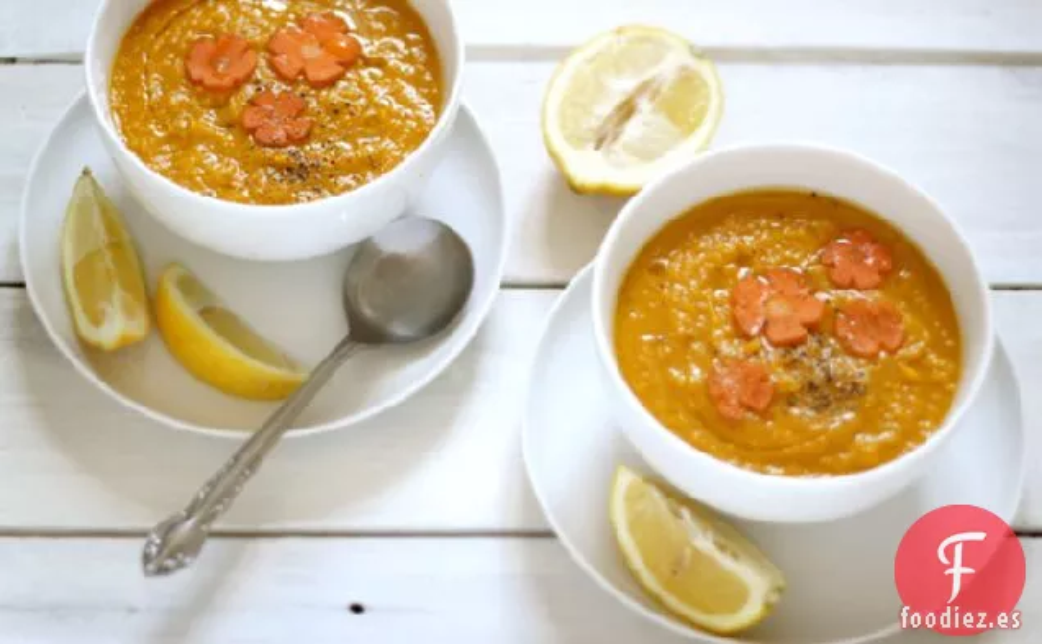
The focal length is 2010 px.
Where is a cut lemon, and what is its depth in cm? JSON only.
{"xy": [102, 271], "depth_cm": 75.9}
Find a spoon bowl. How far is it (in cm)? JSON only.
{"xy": [407, 282], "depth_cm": 76.7}
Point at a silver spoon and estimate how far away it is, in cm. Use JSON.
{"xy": [377, 313], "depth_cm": 75.9}
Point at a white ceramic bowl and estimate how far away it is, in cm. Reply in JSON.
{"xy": [823, 181], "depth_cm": 73.9}
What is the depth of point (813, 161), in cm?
73.4
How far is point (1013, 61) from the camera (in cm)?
87.0
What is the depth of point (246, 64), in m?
0.78
